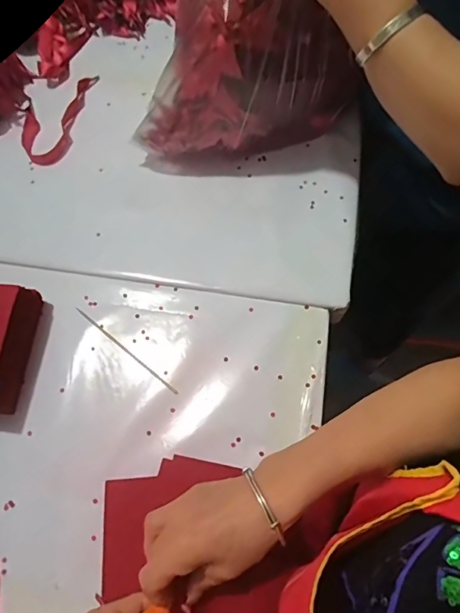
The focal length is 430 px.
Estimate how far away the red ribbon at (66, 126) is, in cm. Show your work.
Edge pixels: (82, 79), (45, 166)
Physical size ≈ 13.8 cm
Size in pixels = sqrt((82 - 45)^2 + (166 - 79)^2) = 95 px
Distance from the camera = focal length * physical size / size in pixels = 430 * 13.8 / 95 = 62.5 cm
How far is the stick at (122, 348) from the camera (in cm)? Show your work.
Edge pixels: (76, 307), (177, 394)
Physical size ≈ 15.7 cm
Size in pixels = sqrt((177 - 76)^2 + (394 - 307)^2) = 133 px
Distance from the camera = focal length * physical size / size in pixels = 430 * 15.7 / 133 = 50.8 cm
